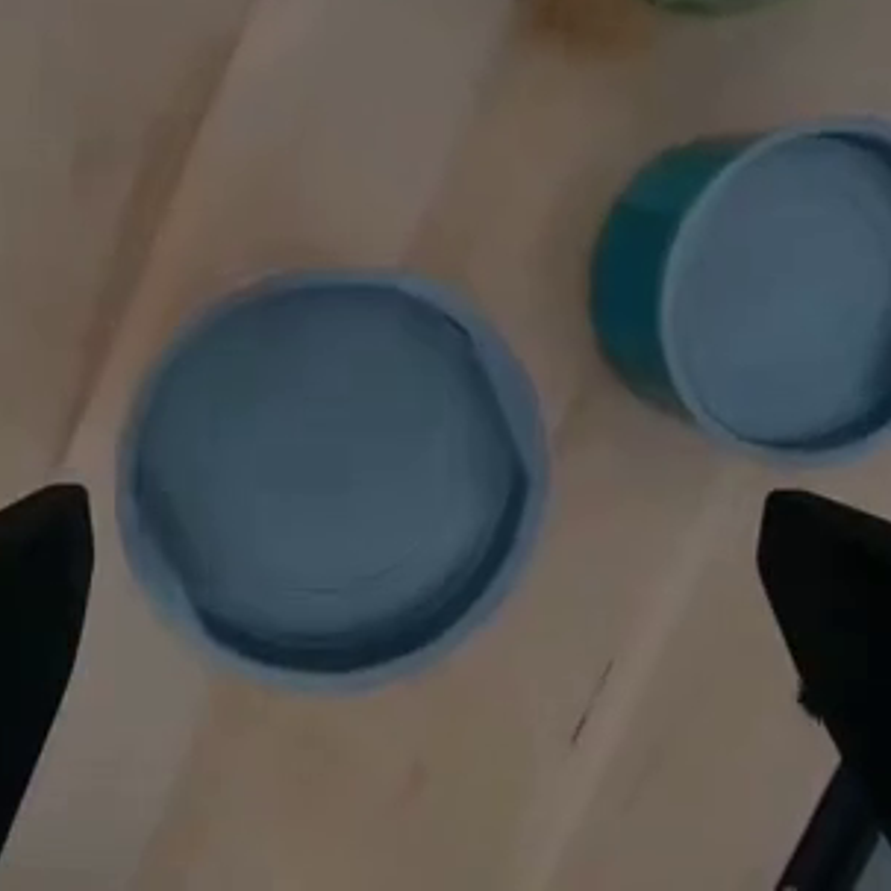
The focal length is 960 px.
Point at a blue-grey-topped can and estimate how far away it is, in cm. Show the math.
Position in the image: (333, 469)
Edge pixels: (122, 480), (542, 480)
Size in the image = 542 - 122 = 420 px
True size ~ 6.4 cm
Depth = focal length * true size / size in the image = 960 * 6.4 / 420 = 14.6 cm
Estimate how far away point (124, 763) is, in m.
0.207
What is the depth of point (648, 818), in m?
0.232
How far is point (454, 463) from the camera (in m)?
0.150
